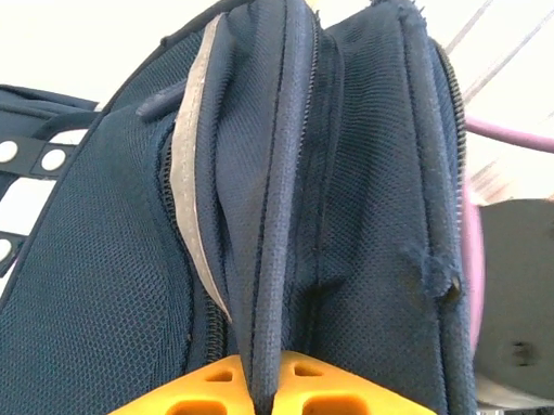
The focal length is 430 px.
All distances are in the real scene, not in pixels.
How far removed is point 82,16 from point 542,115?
0.672 m

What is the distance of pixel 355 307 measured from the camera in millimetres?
93

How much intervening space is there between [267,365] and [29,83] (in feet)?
1.568

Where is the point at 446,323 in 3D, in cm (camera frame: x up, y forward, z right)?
(-2.2, 8.2, 3.2)

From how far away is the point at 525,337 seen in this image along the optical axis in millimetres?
123

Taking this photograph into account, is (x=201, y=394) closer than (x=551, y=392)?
Yes

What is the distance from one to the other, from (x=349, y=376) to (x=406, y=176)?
4.3cm

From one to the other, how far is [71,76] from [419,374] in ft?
1.648

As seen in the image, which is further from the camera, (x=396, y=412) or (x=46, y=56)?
(x=46, y=56)

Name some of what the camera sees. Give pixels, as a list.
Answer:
- backpack (100, 318)

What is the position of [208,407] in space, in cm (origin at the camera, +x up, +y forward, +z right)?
(-3.4, 7.0, -1.2)

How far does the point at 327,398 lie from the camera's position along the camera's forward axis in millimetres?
71

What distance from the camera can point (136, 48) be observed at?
55.1cm

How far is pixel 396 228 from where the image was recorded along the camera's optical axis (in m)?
0.091

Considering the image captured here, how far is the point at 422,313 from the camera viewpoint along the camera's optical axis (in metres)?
0.084

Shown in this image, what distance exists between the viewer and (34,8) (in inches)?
20.11

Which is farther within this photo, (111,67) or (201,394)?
(111,67)

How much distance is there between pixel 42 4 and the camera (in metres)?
0.520
